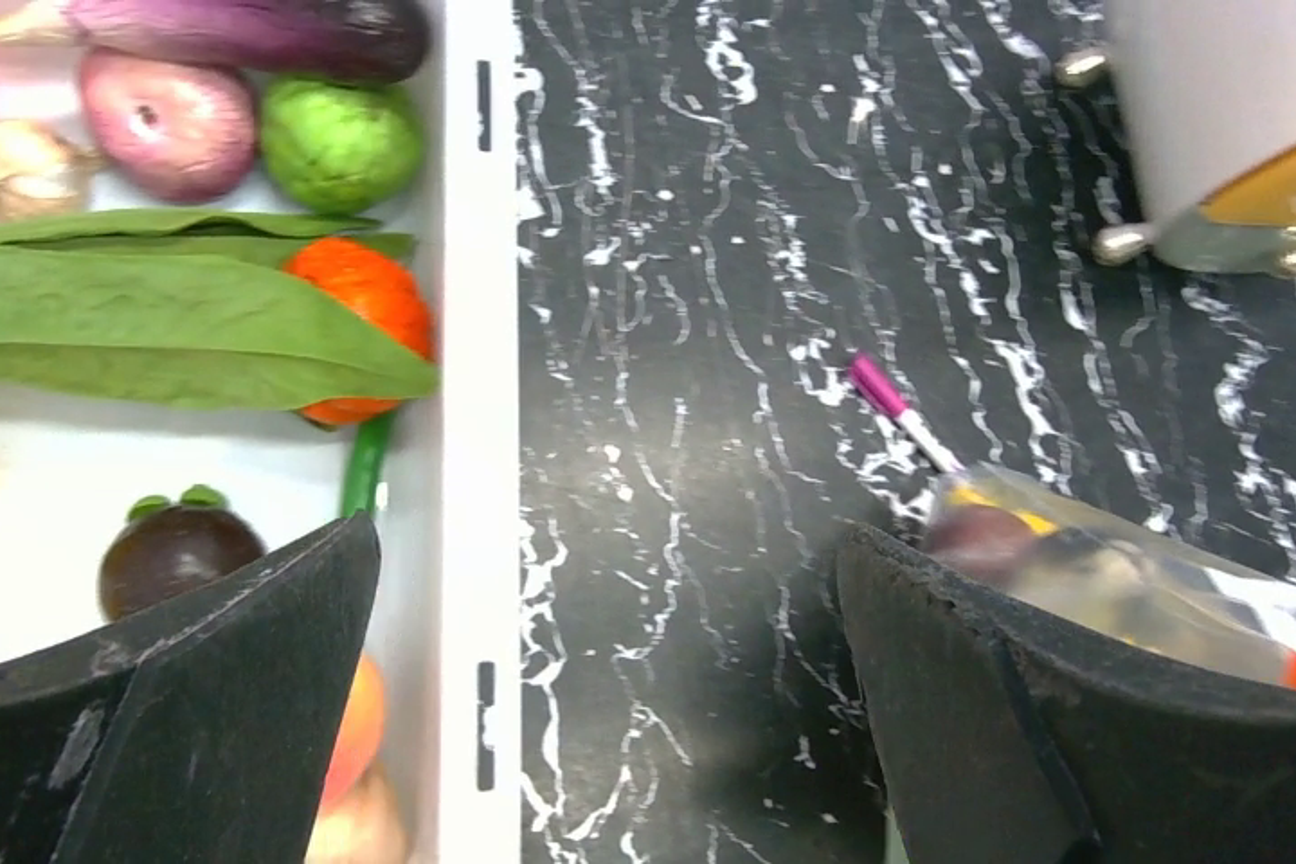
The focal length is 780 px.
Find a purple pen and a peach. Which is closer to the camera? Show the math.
Purple pen: pixel (873, 386), depth ≈ 43.7 cm
Peach: pixel (360, 733), depth ≈ 29.2 cm
Compare the depths: 29.2 < 43.7
Closer: peach
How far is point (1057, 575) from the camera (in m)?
0.261
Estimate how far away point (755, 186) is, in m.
0.456
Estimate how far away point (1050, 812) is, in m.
0.074
